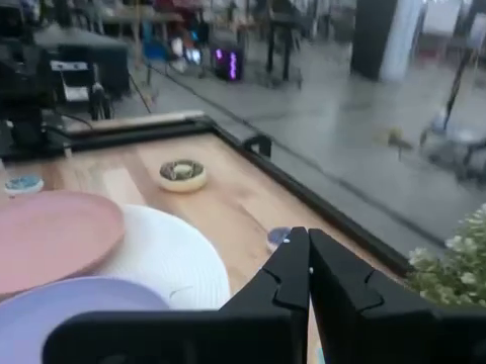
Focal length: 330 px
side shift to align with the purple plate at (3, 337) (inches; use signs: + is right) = -10
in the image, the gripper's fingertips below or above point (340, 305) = above
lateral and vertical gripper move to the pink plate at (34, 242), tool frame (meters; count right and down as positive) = (-0.30, 0.15)
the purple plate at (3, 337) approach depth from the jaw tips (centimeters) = 12
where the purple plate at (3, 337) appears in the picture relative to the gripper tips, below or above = below
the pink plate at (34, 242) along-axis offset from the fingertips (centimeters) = 25
